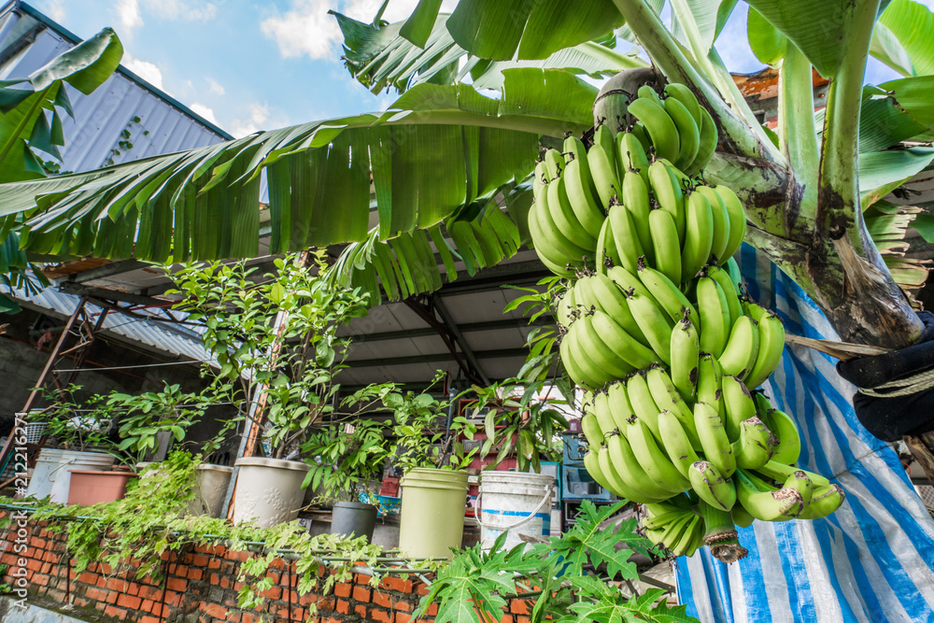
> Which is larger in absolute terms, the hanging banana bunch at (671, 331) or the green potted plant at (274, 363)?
the green potted plant
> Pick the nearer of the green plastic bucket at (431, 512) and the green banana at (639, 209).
the green banana
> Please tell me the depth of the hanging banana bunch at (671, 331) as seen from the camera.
0.93 metres
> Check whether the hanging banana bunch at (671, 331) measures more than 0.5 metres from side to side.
no
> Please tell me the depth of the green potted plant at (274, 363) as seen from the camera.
2.46 metres
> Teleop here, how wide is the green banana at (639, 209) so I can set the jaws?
0.04 metres
